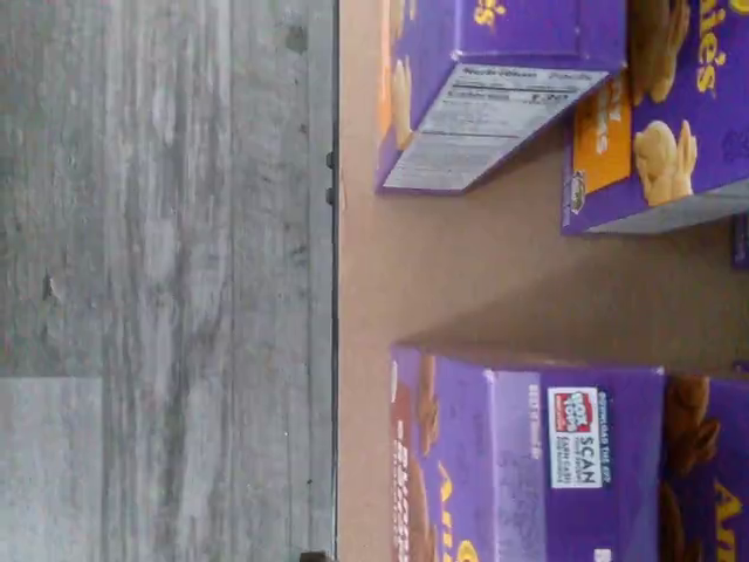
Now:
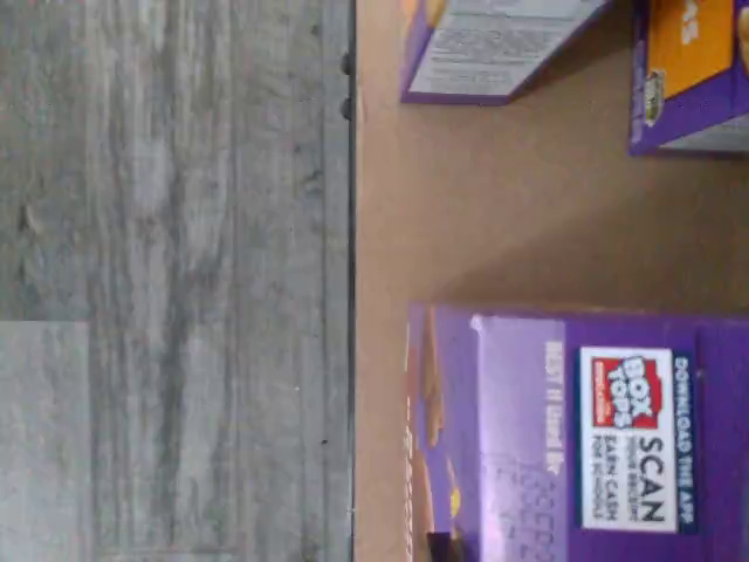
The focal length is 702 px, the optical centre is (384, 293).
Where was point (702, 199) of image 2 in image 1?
[622, 271]
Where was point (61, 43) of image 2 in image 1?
[85, 139]
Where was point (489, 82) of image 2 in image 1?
[449, 180]
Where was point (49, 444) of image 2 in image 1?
[64, 487]
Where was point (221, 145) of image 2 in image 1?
[222, 224]
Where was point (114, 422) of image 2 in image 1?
[123, 466]
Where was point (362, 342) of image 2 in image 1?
[344, 391]
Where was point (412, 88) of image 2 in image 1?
[386, 184]
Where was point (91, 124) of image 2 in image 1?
[110, 207]
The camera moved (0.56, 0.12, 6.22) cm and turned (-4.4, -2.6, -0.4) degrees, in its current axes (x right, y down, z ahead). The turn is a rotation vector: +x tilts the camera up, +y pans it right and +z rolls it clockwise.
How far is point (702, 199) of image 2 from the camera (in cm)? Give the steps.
Match in image 1: (622, 271)
Lens distortion: small
With the camera's turn undone = (622, 271) rotated by (4.4, 2.6, 0.4) degrees = (660, 218)
Parallax in x = 660 - 702 = -42 px
Pixels from centre = 660 - 384 = 276 px
Depth = (focal length · move right - pixels from centre · move ahead) / parallax = (702 · 0.56 - 276 · 6.22) / (-42) = (393.12 - 1716.72) / (-42) = -1323.6 / (-42) = 31.5 cm
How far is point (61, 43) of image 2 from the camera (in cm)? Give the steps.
Match in image 1: (85, 139)
Lens distortion: small
With the camera's turn undone = (85, 139) rotated by (4.4, 2.6, 0.4) degrees = (118, 83)
Parallax in x = 118 - 61 = 57 px
Pixels from centre = 118 - 384 = -266 px
Depth = (focal length · move right - pixels from centre · move ahead) / parallax = (702 · 0.56 - (-266) · 6.22) / 57 = (393.12 - (-1654.52)) / 57 = 2047.64 / 57 = 35.9 cm
